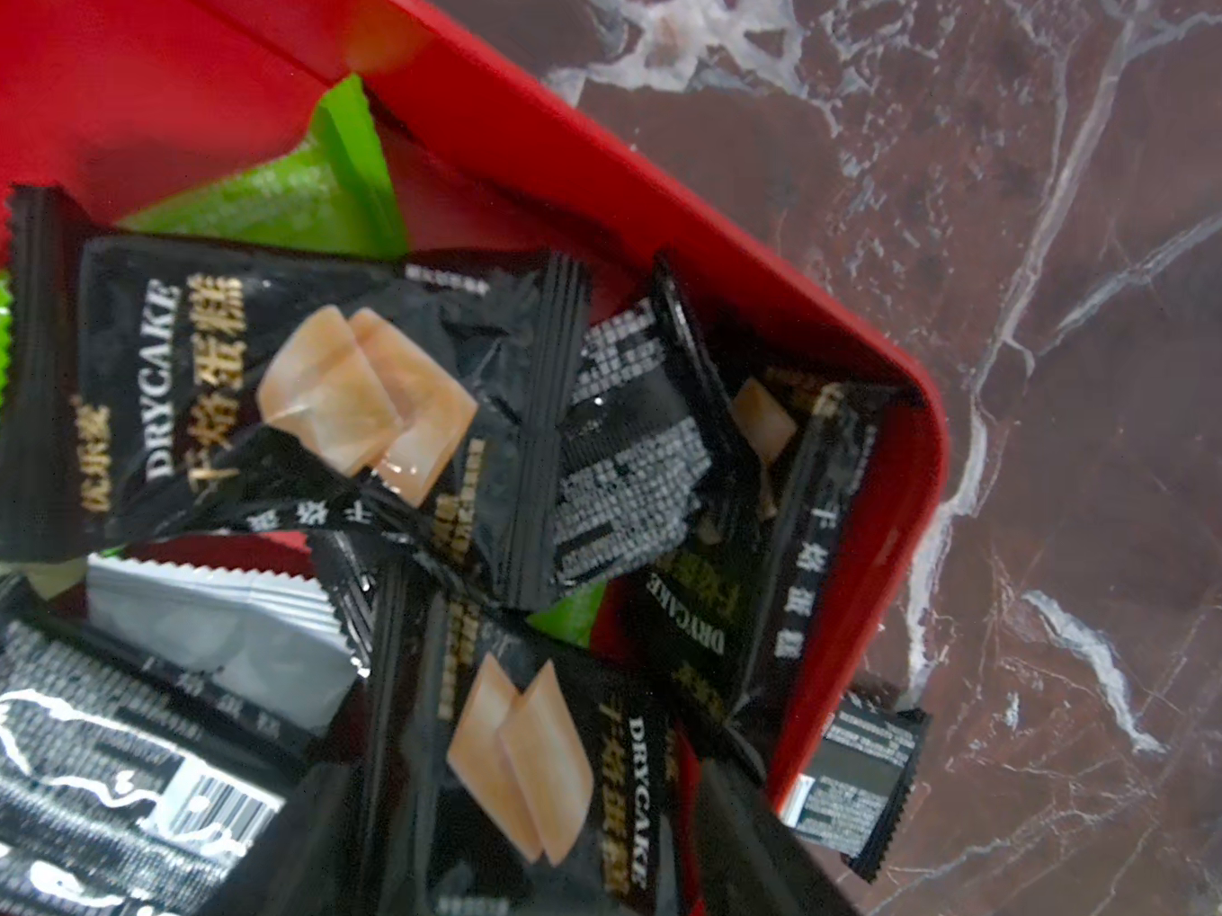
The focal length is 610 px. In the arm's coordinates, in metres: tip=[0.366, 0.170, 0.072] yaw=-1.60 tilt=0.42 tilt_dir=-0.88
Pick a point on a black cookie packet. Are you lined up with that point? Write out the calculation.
Black cookie packet: at (514, 787)
Spot straight below the gripper: (521, 787)
Error right in the picture ≈ 0.000 m
Error up in the picture ≈ -0.001 m
Picture right, in the arm's axes = (cos(yaw), sin(yaw)) = (cos(-1.60), sin(-1.60)) = (-0.029, -1.000)
Picture up, in the arm's axes = (-sin(yaw), cos(yaw)) = (1.000, -0.029)
Move = error right × picture right + error up × picture up = 0.000 × (-0.029, -1.000) + (-0.001) × (1.000, -0.029) = (-0.001, 0.000) m
New position = tip + move = (0.366, 0.170) + (-0.001, 0.000) = (0.365, 0.170) m
Distance to move = √((-0.001)² + 0.000²) = 0.001 m
Lined up (within 0.02 m)? 0.001 < 0.02, so yes
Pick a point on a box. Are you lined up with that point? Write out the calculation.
Box: at (48, 60)
Spot straight below the gripper: (521, 787)
Error right in the picture ≈ -0.068 m
Error up in the picture ≈ 0.108 m
Picture right, in the arm's axes = (cos(yaw), sin(yaw)) = (cos(-1.60), sin(-1.60)) = (-0.029, -1.000)
Picture up, in the arm's axes = (-sin(yaw), cos(yaw)) = (1.000, -0.029)
Move = error right × picture right + error up × picture up = -0.068 × (-0.029, -1.000) + 0.108 × (1.000, -0.029) = (0.110, 0.065) m
New position = tip + move = (0.366, 0.170) + (0.110, 0.065) = (0.476, 0.235) m
Distance to move = √(0.110² + 0.065²) = 0.128 m
Lined up (within 0.02 m)? 0.128 ≥ 0.02, so no
